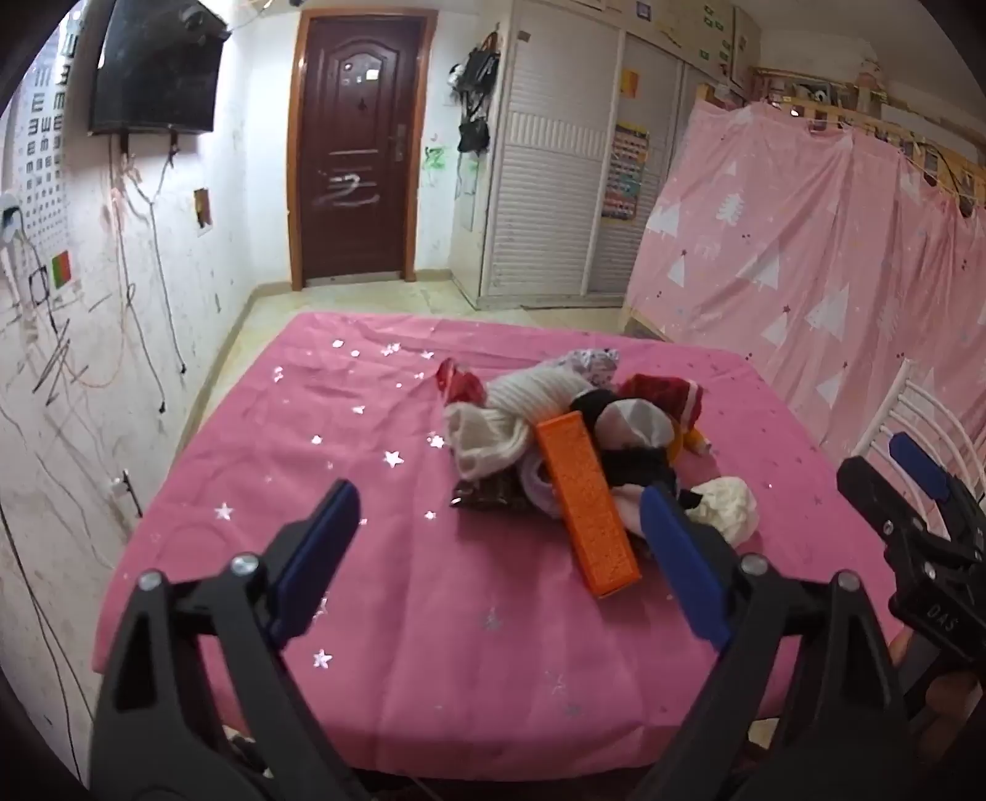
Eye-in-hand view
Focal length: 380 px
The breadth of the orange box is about 2.5 centimeters.
